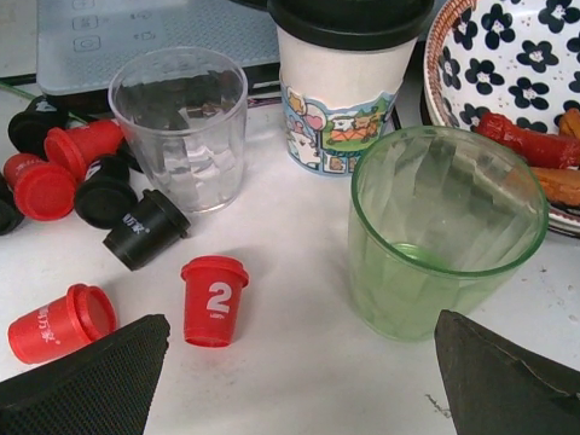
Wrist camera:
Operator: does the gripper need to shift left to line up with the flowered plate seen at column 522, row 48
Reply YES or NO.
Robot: NO
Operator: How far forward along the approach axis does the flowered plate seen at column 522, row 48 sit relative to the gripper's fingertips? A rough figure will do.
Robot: roughly 25 centimeters
